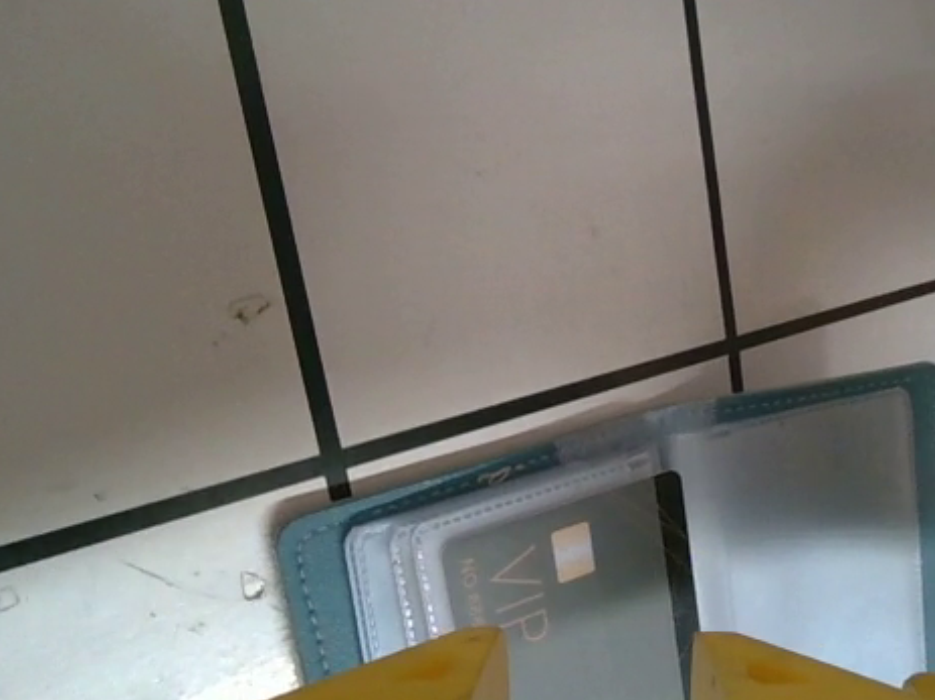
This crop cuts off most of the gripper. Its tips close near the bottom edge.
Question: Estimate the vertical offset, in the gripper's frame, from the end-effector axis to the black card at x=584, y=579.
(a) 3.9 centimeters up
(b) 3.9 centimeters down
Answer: (b)

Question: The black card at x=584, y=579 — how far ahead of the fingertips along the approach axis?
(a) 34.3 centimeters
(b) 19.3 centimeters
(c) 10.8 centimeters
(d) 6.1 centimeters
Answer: (d)

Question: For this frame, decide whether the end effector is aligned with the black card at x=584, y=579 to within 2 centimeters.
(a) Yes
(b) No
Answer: (b)

